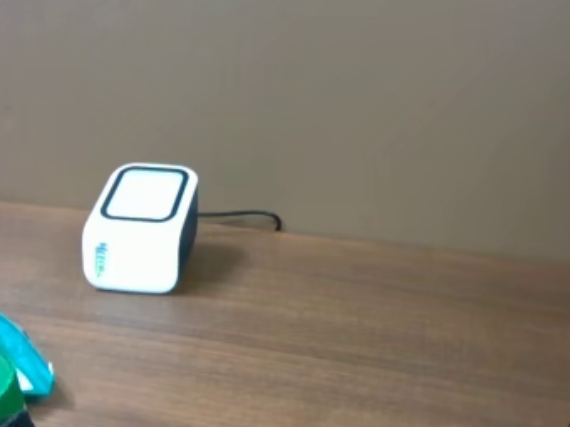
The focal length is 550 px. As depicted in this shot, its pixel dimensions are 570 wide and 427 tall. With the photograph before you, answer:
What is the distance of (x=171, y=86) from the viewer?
611mm

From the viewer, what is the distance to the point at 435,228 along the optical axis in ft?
2.013

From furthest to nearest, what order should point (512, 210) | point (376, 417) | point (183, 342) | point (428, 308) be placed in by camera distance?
point (512, 210)
point (428, 308)
point (183, 342)
point (376, 417)

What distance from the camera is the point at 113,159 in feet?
2.167

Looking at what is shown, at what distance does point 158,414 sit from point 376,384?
0.514ft

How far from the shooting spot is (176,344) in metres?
0.434

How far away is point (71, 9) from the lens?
60.0 cm

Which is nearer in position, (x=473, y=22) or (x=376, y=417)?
(x=376, y=417)

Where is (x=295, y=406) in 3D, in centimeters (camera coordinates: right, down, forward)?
(0.8, 13.4, 37.0)

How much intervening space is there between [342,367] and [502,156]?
0.986 feet

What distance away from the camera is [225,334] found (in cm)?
44.8

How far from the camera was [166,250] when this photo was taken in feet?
1.597

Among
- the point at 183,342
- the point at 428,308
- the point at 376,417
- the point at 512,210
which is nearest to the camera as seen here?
the point at 376,417

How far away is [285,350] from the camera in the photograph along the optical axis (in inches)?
16.95

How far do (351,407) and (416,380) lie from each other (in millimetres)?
61

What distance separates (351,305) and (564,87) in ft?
0.987

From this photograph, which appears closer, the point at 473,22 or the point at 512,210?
the point at 473,22

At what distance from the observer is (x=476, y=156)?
0.574 meters

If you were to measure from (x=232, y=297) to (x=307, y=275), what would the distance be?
0.286 feet

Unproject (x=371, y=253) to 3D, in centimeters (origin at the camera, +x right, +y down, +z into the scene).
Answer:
(9.6, 4.5, 60.1)

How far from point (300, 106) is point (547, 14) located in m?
0.253

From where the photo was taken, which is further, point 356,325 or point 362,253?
point 362,253

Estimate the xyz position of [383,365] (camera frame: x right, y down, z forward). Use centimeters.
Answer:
(7.7, 11.9, 41.6)
